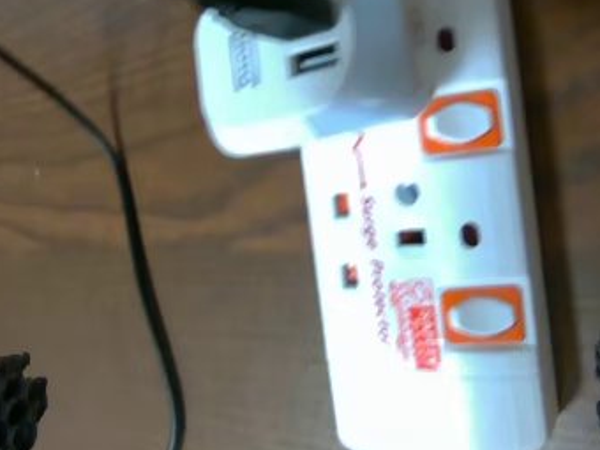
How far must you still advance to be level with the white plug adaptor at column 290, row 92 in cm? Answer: 7.1
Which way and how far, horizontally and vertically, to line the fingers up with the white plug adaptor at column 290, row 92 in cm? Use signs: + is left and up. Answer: [0.1, 3.0]
